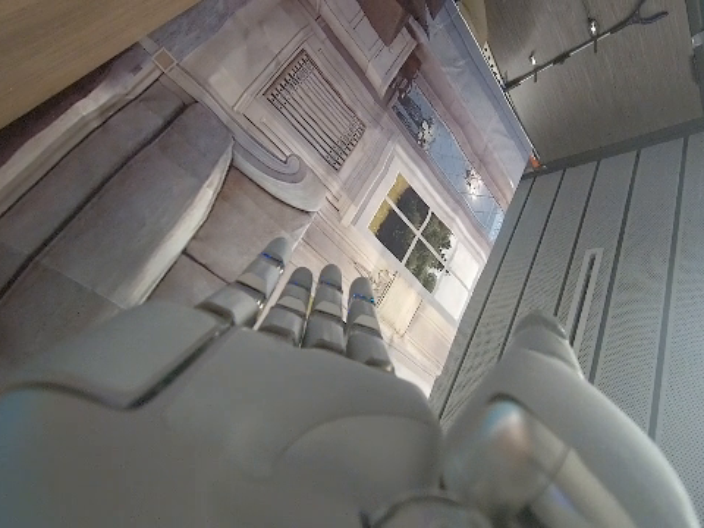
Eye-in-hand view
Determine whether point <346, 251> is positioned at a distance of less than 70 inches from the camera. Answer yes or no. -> yes
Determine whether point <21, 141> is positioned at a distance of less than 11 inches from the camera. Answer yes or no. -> no
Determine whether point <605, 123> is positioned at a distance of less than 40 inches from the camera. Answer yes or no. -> no
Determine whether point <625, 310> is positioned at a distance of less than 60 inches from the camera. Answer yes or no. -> yes
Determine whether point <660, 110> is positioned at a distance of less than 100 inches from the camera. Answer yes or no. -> yes
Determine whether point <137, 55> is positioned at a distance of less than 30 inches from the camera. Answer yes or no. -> yes
